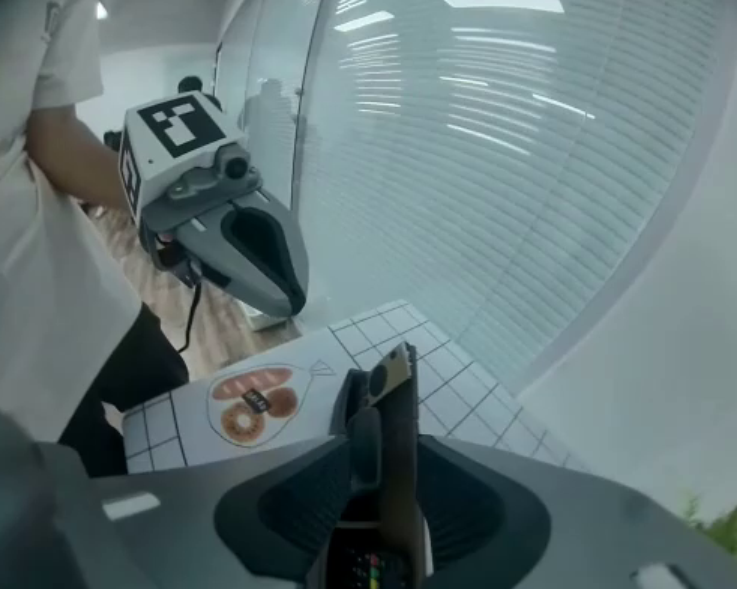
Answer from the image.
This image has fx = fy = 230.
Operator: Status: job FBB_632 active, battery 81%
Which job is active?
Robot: The active job is FBB_632.
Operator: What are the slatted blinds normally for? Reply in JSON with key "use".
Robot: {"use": "controlling light and privacy"}
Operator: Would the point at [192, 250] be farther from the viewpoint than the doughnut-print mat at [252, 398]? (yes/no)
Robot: No.
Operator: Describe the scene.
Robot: A gripper in the foreground holds a dark, narrow object above a white table covering with a black grid and printed breads. On the left, someone in a white top stands near a second grey gripper carrying a black-and-white marker. Behind are glass panels with pale blinds and a wood-look floor.
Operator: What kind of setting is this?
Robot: Indoor room with glass panels
